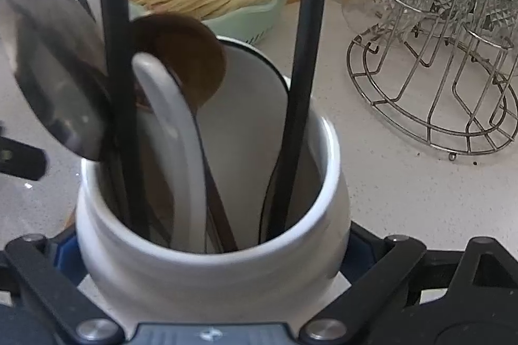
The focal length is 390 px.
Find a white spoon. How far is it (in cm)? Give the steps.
Location: (175, 141)
Endpoints: (155, 157), (201, 145)
Span in the image = √((201 - 155)² + (157 - 145)²) = 48 px
Physical span ≈ 1.1 cm
Depth = focal length × physical span / span in the image = 390 × 1.1 / 48 = 8.9 cm
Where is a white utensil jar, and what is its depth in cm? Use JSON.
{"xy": [207, 272], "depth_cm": 7.5}
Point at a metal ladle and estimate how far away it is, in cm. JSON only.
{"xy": [49, 72], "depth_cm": 7.7}
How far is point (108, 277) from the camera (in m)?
0.086
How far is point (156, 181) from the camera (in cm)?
9.2
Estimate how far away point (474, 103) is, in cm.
28.0
